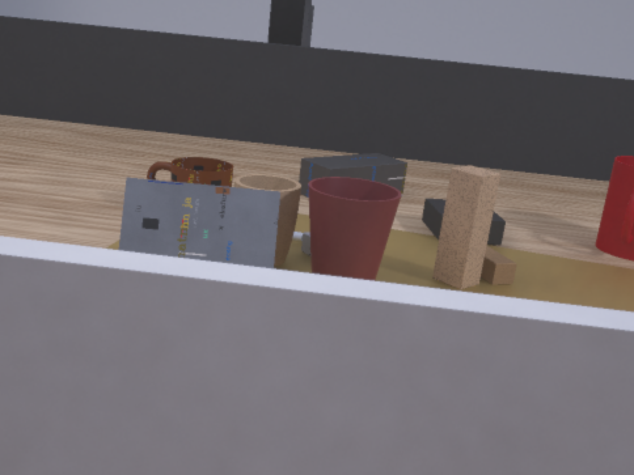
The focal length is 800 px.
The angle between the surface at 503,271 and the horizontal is 89 degrees.
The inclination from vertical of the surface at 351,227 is 8 degrees.
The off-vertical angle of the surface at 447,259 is 0 degrees.
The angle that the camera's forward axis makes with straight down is 73 degrees.
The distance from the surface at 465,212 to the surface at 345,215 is 12.7 cm.
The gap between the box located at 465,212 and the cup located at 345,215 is 5.1 cm.
